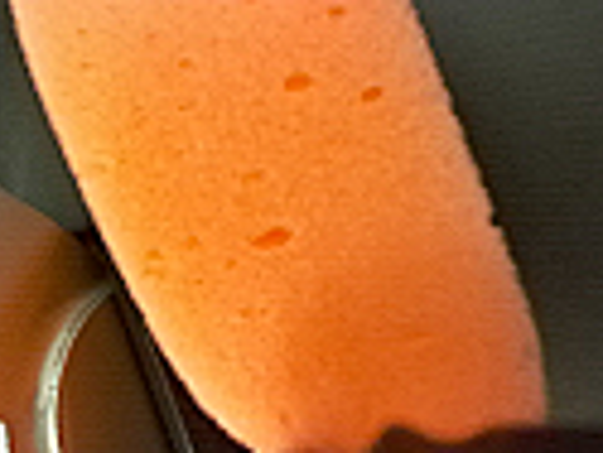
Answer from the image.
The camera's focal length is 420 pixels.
* **the spot at pixel <123, 416> depth value:** 6.6 inches
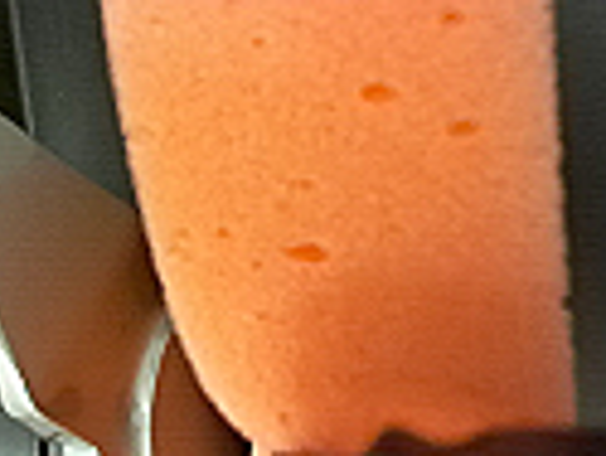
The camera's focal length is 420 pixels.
* **the spot at pixel <89, 385> depth value:** 4.7 inches
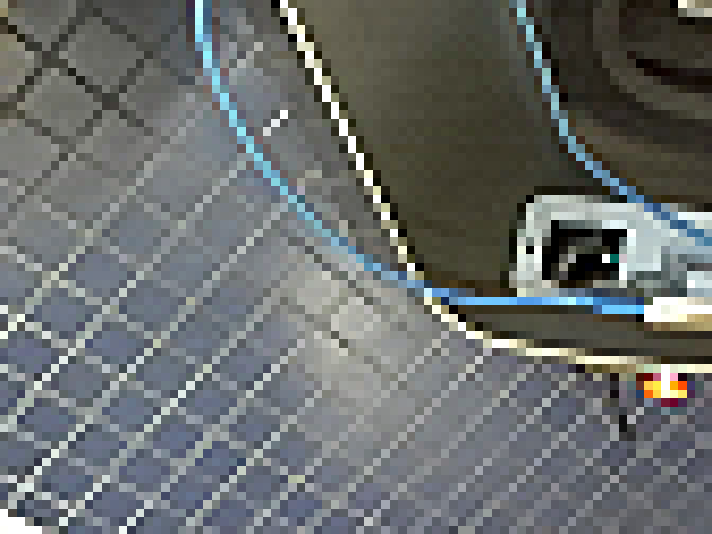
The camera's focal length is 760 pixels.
* **the spot at pixel <538, 80> depth value:** 13.0 inches
